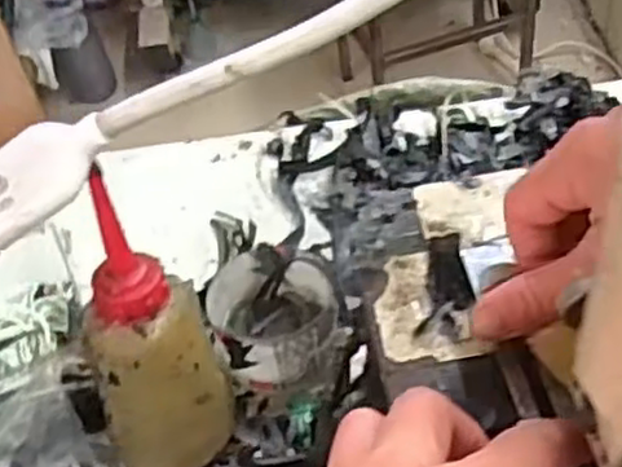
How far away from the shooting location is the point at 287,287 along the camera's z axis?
518 mm

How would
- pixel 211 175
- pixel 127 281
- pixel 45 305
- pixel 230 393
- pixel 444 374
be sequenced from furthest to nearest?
pixel 211 175 → pixel 45 305 → pixel 230 393 → pixel 127 281 → pixel 444 374

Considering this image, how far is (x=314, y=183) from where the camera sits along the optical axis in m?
0.588

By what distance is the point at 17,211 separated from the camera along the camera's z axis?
296 millimetres

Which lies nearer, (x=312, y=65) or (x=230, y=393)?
(x=230, y=393)

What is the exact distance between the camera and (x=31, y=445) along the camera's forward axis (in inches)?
18.31

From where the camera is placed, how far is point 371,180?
1.871 feet

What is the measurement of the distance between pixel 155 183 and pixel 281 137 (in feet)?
0.295

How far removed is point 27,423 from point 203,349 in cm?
11.4

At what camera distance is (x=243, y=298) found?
0.503 meters

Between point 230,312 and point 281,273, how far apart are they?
36 mm

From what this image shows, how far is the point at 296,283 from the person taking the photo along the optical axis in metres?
0.518

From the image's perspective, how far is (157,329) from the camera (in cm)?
40.4

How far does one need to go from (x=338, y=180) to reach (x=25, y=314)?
0.210 m

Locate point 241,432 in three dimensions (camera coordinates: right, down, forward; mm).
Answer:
(-36, 104, 466)

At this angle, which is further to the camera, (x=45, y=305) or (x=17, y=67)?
(x=17, y=67)

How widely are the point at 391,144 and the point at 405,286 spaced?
0.755 feet

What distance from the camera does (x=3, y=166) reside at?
0.970 ft

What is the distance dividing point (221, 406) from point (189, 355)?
0.166ft

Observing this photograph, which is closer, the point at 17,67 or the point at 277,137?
the point at 277,137

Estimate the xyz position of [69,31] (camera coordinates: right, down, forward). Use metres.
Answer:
(-0.447, -0.374, 1.671)

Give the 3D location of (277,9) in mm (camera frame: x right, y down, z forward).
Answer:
(-71, -473, 1881)

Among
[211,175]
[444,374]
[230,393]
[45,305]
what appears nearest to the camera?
[444,374]
